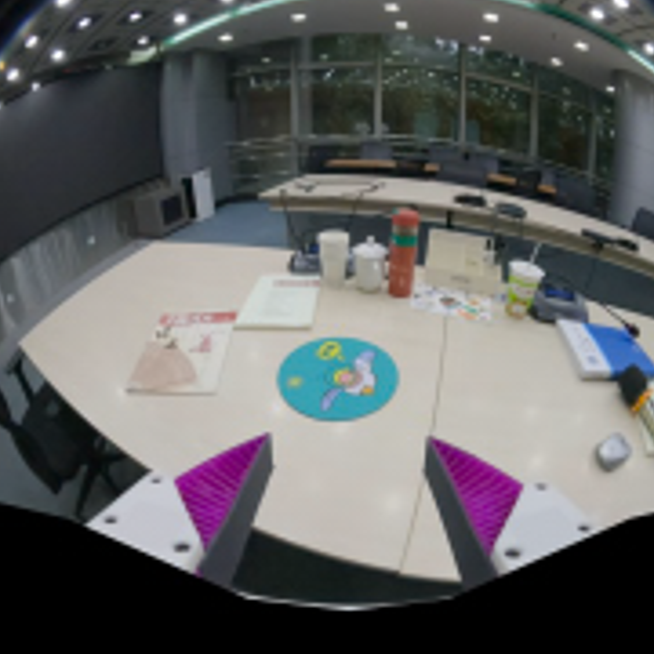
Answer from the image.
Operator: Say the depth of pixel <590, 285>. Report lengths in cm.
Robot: About 230.6 centimeters.
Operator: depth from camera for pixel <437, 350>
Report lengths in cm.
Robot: 62.8 centimeters or so.
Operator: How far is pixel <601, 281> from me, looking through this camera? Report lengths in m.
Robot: About 2.324 meters.
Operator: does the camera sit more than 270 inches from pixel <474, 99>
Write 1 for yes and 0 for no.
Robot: 0
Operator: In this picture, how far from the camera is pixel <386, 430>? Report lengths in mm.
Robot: Around 476 millimeters.
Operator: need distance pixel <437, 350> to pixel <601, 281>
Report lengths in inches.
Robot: It's about 123.4 inches.
